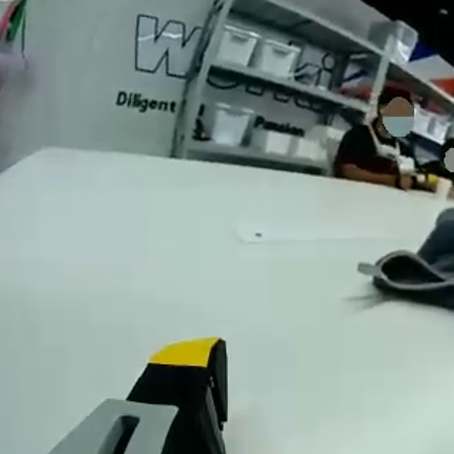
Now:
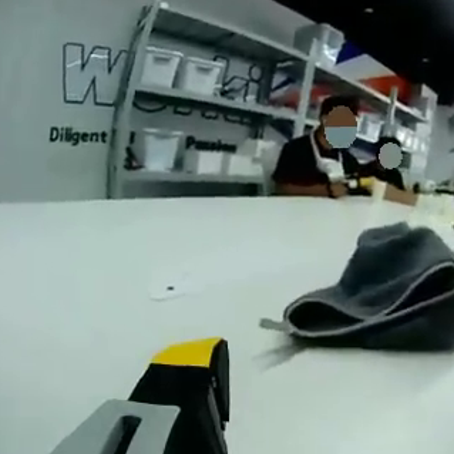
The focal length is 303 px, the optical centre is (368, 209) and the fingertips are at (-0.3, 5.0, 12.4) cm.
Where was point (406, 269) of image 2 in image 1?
out of view
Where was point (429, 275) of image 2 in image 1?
out of view
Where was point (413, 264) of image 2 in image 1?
out of view
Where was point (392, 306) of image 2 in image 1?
out of view
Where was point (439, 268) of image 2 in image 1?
out of view
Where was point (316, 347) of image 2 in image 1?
[400, 300]
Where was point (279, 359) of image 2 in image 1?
[366, 305]
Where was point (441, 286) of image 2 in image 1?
out of view
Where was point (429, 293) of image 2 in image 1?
out of view
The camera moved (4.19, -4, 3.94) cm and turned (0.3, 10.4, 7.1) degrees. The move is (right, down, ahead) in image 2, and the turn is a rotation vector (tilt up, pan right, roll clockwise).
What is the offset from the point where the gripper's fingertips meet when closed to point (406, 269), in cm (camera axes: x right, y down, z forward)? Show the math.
Same point in image 1: out of view, so can't triangulate
Depth: about 33.9 cm
Right of the camera: about 4.4 cm
Down from the camera: about 6.9 cm
Offset = (right, down, depth) - fingertips = (4.4, 6.9, 33.9) - (-0.3, 5.0, 12.4) = (4.7, 1.9, 21.5) cm
Between the fingers? no
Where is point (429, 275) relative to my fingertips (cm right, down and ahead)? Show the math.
Same point in image 1: out of view, so can't triangulate
Depth: about 30.3 cm
Right of the camera: about 6.3 cm
Down from the camera: about 6.8 cm
Offset = (right, down, depth) - fingertips = (6.3, 6.8, 30.3) - (-0.3, 5.0, 12.4) = (6.6, 1.8, 17.9) cm
Between the fingers? no
